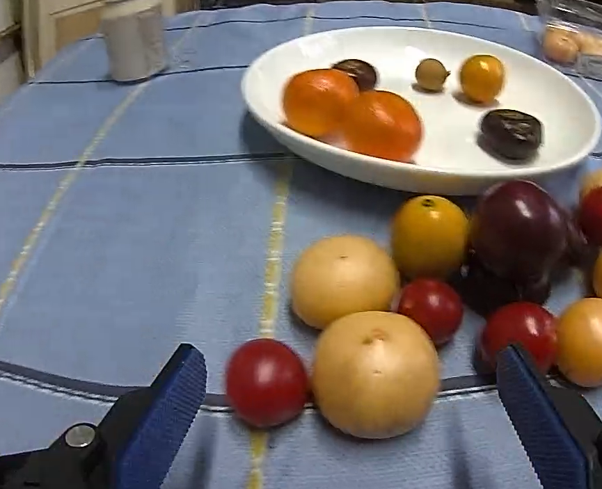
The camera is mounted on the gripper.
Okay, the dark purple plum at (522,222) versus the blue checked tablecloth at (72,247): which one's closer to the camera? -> dark purple plum
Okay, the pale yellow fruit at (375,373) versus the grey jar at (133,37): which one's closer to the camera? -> pale yellow fruit
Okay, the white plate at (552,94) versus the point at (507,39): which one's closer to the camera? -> white plate at (552,94)
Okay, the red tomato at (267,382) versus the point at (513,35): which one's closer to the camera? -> red tomato at (267,382)
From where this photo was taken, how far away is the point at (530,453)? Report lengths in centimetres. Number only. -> 8.0
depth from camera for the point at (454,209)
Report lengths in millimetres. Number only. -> 175
